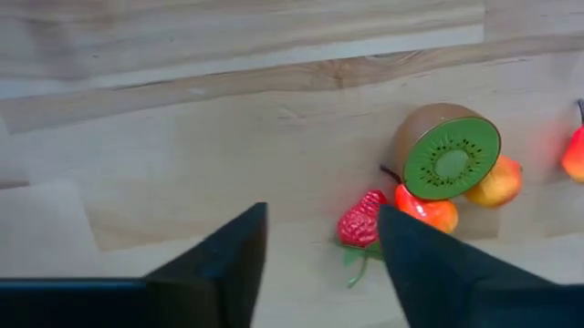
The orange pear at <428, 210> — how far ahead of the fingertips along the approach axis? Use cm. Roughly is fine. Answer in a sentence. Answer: Ignoring sideways offset, the orange pear at <428, 210> is ahead of the fingertips along the gripper's axis by 4 cm.
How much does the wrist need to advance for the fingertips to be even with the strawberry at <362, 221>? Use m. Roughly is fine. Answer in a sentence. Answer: The remaining forward travel before the fingers are even with the strawberry at <362, 221> is 0.04 m.
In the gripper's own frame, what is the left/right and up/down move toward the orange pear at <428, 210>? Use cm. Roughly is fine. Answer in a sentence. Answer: Aligning the claw with the orange pear at <428, 210> in the end effector's frame takes 6 cm to the right and 2 cm down.
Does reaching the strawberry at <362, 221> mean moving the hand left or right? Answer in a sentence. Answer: With respect to the fingers, the strawberry at <362, 221> is located on the right.
